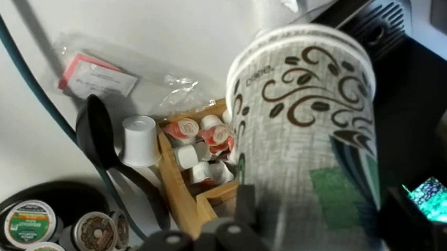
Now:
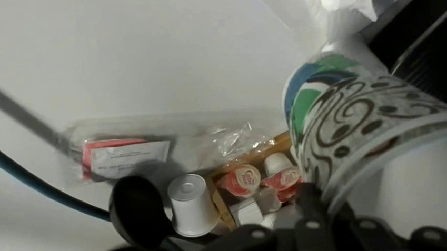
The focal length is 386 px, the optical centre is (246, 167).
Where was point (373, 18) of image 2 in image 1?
[295, 12]
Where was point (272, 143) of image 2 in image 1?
[211, 104]
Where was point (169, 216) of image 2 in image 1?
[117, 152]
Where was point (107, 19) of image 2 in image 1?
out of view
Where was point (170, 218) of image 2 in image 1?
[118, 153]
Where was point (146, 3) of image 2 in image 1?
out of view
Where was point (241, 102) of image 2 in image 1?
[194, 60]
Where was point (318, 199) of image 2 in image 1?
on the gripper
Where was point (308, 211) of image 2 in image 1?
on the gripper
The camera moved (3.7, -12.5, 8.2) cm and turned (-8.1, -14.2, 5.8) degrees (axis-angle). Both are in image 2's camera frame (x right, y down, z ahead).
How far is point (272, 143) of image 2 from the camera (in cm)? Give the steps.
Match in image 1: (211, 104)
Lens distortion: small
Without the rotation = (211, 104) rotated by (8.1, 14.2, -5.8) degrees = (298, 45)
Shift in y = 45 - 143 = -98 px
Pixels from centre = 45 - 167 = -122 px
Depth = (focal length * move down - pixels from centre * move ahead) / shift = (386 * (-12.5) - (-122) * 8.2) / (-98) = (-4825 - (-1000.4)) / (-98) = -3824.6 / (-98) = 39.0 cm
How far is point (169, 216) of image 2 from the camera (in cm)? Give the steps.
Match in image 1: (117, 152)
Lens distortion: small
Without the rotation = (117, 152) rotated by (8.1, 14.2, -5.8) degrees = (213, 107)
Shift in y = 107 - 216 = -109 px
Pixels from centre = 107 - 167 = -60 px
Depth = (focal length * move down - pixels from centre * move ahead) / shift = (386 * (-12.5) - (-60) * 8.2) / (-109) = (-4825 - (-492)) / (-109) = -4333 / (-109) = 39.8 cm
